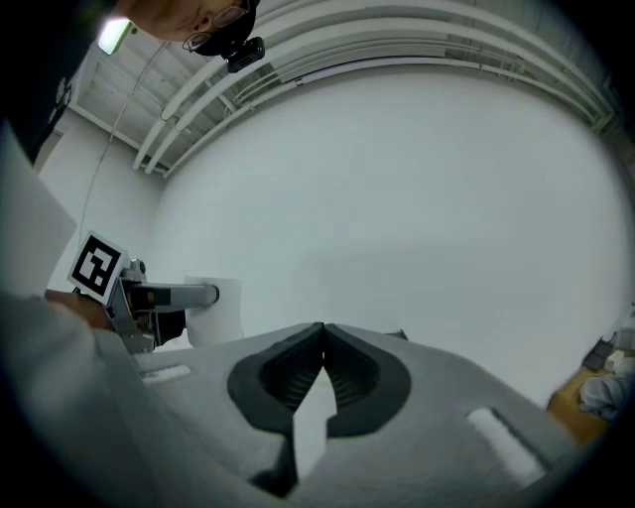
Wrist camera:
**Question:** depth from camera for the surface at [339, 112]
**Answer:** 59.9 centimeters.

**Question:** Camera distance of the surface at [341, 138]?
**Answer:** 55.1 centimeters.

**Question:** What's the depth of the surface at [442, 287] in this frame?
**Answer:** 33.0 centimeters.

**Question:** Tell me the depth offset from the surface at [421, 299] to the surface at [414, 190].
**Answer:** 6.7 centimeters.

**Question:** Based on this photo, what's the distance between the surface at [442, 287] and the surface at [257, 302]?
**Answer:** 58.4 centimeters.

